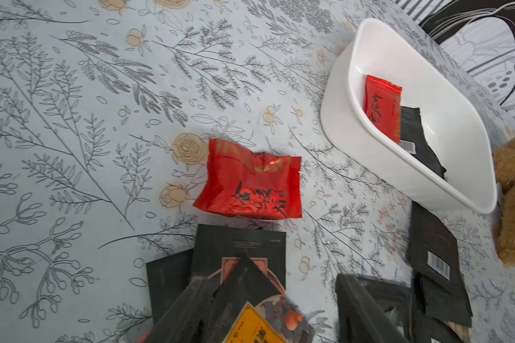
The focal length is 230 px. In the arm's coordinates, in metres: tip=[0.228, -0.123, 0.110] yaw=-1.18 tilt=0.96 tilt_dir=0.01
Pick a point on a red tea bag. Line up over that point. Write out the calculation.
Red tea bag: pixel (252, 186)
Spot straight below the gripper: (213, 275)
Error right in the image: about 0.024 m
Error up in the image: about 0.060 m
Image right, in the arm's axes = (cos(yaw), sin(yaw)) = (cos(-1.18), sin(-1.18)) = (0.381, -0.925)
Image up, in the arm's axes = (-sin(yaw), cos(yaw)) = (0.925, 0.381)
Move = error right * image right + error up * image up = 0.024 * (0.381, -0.925) + 0.060 * (0.925, 0.381) = (0.065, 0.001) m
Target = tip + move = (0.228, -0.123) + (0.065, 0.001) = (0.293, -0.122) m
Length of the move = sqrt(0.065^2 + 0.001^2) = 0.065 m
Lined up before moving (within 0.02 m)? 0.065 >= 0.02, so no
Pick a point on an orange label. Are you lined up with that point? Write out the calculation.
Orange label: pixel (252, 342)
Spot straight below the gripper: (213, 275)
Error right in the image: about 0.030 m
Error up in the image: about -0.039 m
Image right, in the arm's axes = (cos(yaw), sin(yaw)) = (cos(-1.18), sin(-1.18)) = (0.381, -0.925)
Image up, in the arm's axes = (-sin(yaw), cos(yaw)) = (0.925, 0.381)
Move = error right * image right + error up * image up = 0.030 * (0.381, -0.925) + (-0.039) * (0.925, 0.381) = (-0.025, -0.043) m
Target = tip + move = (0.228, -0.123) + (-0.025, -0.043) = (0.203, -0.166) m
Length of the move = sqrt((-0.025)^2 + (-0.043)^2) = 0.050 m
Lined up (within 0.02 m)? 0.050 >= 0.02, so no
